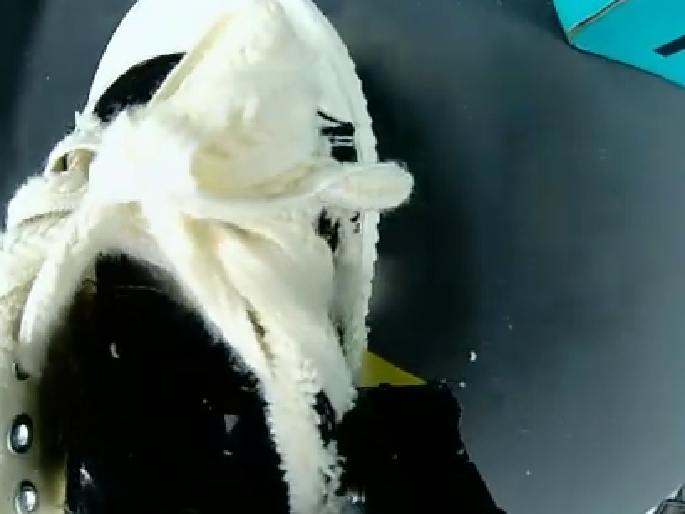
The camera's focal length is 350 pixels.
- What's the camera's distance to point <386, 226>?
- The z-distance from the camera to point <386, 226> is 13.5 cm.
- What's the z-distance of point <571, 406> from the camera?
- The estimated depth of point <571, 406> from the camera is 15.1 cm.
- From this vantage point, how far off is point <501, 399>?
- As far as I can tell, point <501, 399> is 14.7 cm from the camera.
